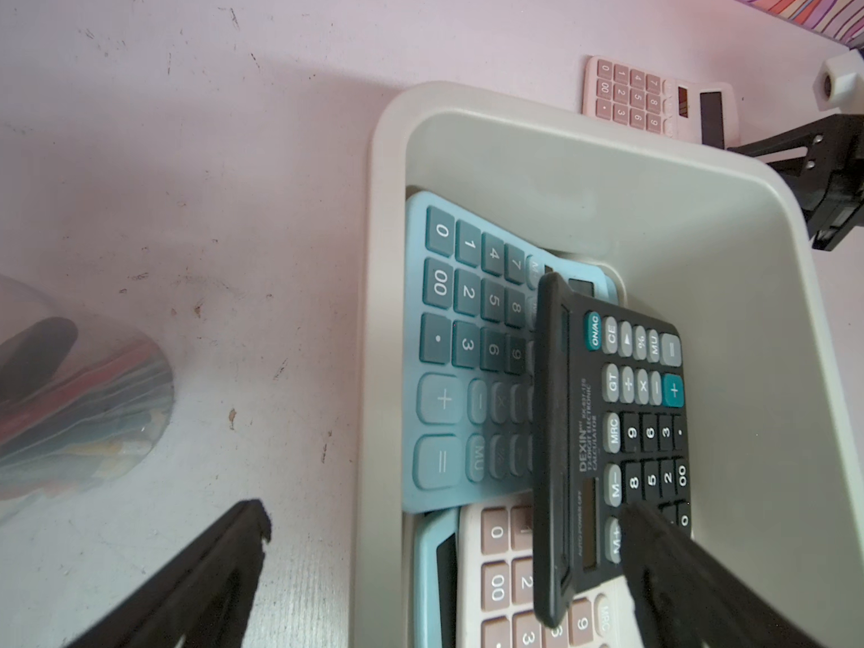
the blue calculator located at [473, 271] left/right of gripper	right
required gripper move to reach the box located at [680, 215] (cm)	right: 13, up: 4 and forward: 14
the black calculator located at [612, 455] left/right of gripper	right
forward gripper travel left to the blue calculator located at [473, 271] (cm)	10
TCP to the black calculator located at [612, 455] along tool axis (cm)	7
